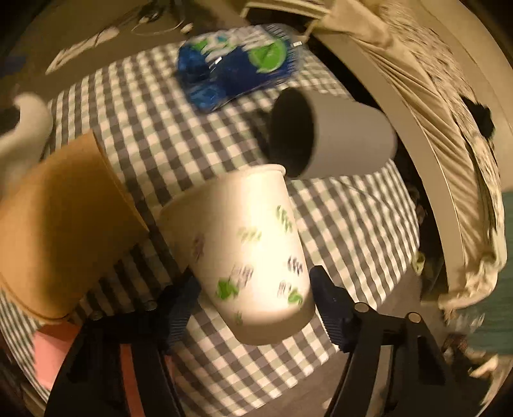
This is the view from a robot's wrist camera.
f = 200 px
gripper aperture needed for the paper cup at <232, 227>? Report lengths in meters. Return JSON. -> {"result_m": 0.055}
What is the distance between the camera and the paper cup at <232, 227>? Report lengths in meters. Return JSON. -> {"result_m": 0.082}
